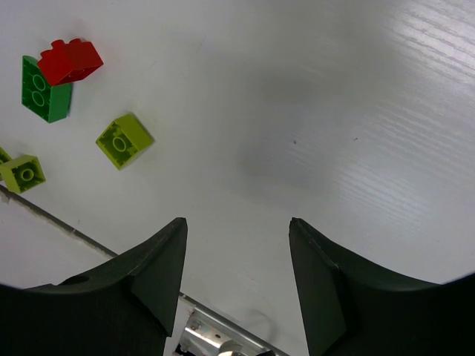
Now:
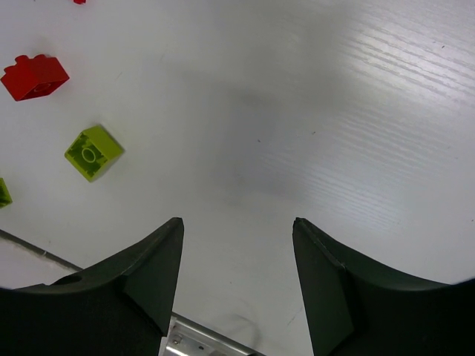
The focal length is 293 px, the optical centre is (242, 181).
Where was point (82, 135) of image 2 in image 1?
[114, 124]
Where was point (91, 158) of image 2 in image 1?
[122, 147]
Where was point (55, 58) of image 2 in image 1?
[90, 42]
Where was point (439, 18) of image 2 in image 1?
out of view
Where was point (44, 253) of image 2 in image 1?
[74, 230]
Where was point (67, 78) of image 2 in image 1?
[101, 63]
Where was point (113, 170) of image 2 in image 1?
[142, 159]
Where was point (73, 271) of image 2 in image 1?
[100, 250]
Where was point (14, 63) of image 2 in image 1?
[50, 47]
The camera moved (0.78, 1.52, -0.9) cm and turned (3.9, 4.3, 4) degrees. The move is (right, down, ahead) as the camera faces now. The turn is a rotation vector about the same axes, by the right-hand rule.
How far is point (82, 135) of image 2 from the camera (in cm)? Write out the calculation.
Match in image 1: (114, 124)
Lens distortion: small
Corrected for the turn = (114, 124) rotated by (-3.9, -4.3, -4) degrees = (85, 153)
Parallax in y = 153 − 135 = 18 px
Pixels from centre = 153 − 181 = -28 px
Depth = (focal length × move down − pixels from centre × move ahead) / parallax = (293 × 1.52 − (-28) × (-0.9)) / 18 = (445.36 − 25.2) / 18 = 420.16 / 18 = 23.3 cm
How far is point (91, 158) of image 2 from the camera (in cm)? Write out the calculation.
Match in image 1: (122, 147)
Lens distortion: small
Corrected for the turn = (122, 147) rotated by (-3.9, -4.3, -4) degrees = (95, 176)
Parallax in y = 176 − 158 = 18 px
Pixels from centre = 176 − 181 = -5 px
Depth = (focal length × move down − pixels from centre × move ahead) / parallax = (293 × 1.52 − (-5) × (-0.9)) / 18 = (445.36 − 4.5) / 18 = 440.86 / 18 = 24.5 cm
